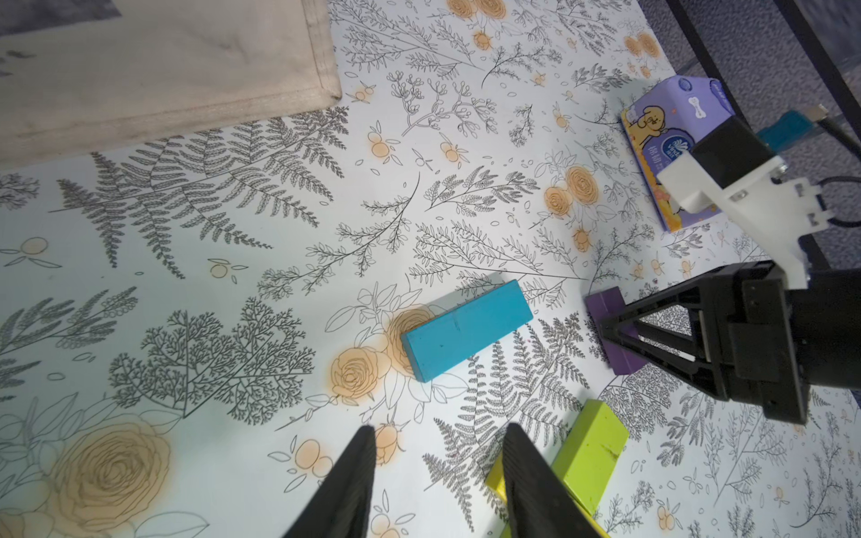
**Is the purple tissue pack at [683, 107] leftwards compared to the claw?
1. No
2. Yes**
1. No

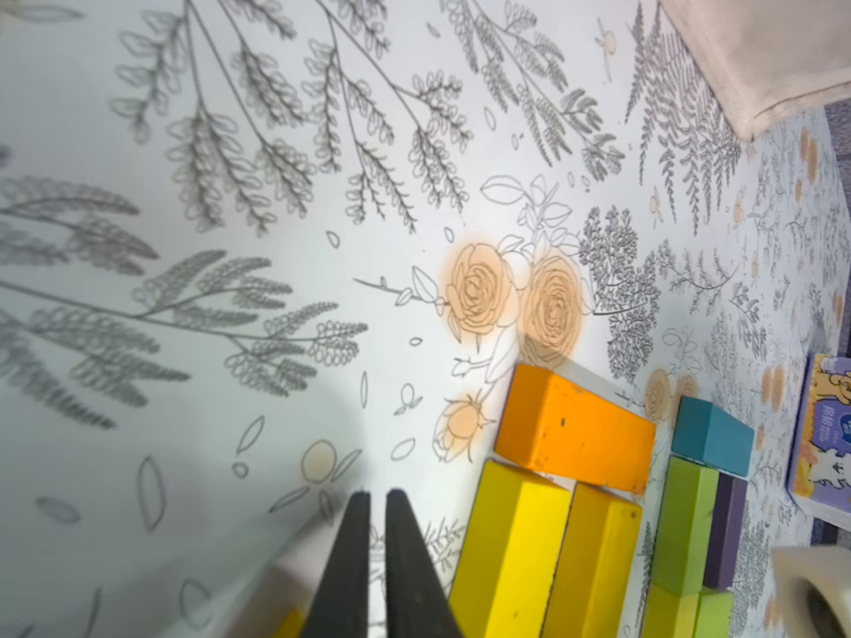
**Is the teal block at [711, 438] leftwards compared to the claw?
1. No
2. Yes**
1. No

